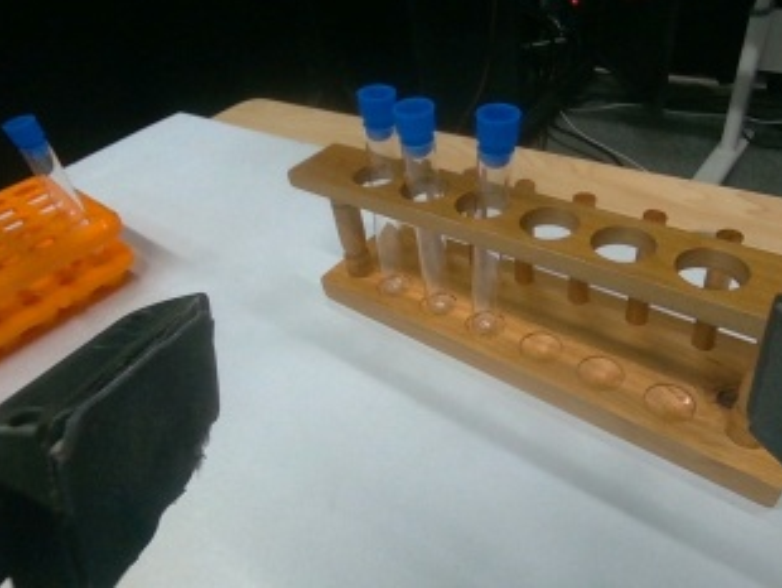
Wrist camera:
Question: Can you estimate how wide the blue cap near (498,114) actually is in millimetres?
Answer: 14 millimeters

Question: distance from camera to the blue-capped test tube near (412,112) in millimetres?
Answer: 216 millimeters

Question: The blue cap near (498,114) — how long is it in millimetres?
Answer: 21 millimeters

